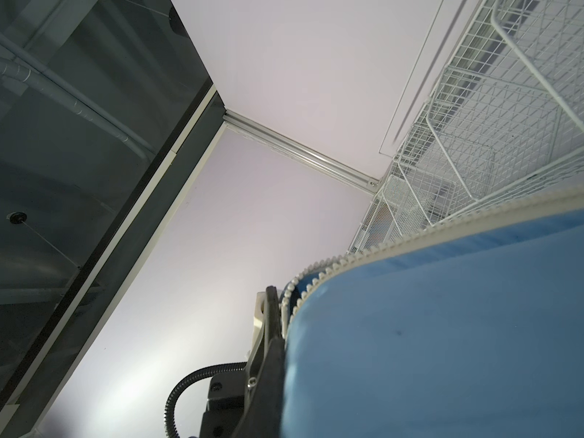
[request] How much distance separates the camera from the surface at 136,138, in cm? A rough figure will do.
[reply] 199 cm
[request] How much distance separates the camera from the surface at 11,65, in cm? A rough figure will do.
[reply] 126 cm
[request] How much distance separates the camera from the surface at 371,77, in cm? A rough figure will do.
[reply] 41 cm
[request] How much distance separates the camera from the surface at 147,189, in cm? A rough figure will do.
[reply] 194 cm
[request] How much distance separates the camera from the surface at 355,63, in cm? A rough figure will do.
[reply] 40 cm
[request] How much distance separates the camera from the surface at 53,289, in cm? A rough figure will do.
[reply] 212 cm
